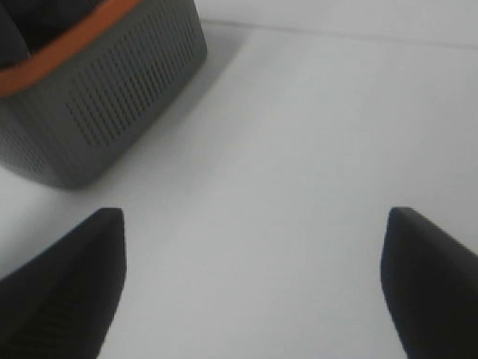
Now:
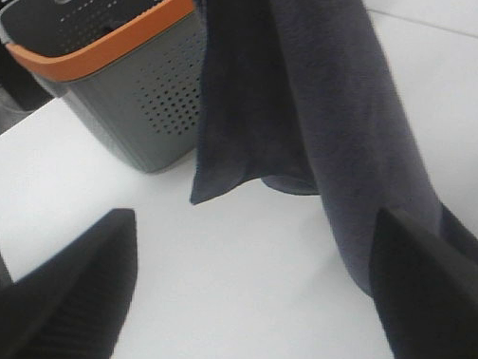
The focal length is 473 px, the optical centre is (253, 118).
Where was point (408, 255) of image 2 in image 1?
on the gripper
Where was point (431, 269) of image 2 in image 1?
on the gripper
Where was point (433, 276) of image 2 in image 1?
on the gripper
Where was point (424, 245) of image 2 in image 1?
on the gripper
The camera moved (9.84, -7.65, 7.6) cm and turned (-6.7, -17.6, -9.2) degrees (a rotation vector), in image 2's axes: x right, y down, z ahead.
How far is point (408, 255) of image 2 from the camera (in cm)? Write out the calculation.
In image 1: it moves with the camera, so can't triangulate
Depth by eye ≈ 9.6 cm
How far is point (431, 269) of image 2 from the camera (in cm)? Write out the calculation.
In image 1: it moves with the camera, so can't triangulate
Depth by eye ≈ 8.8 cm
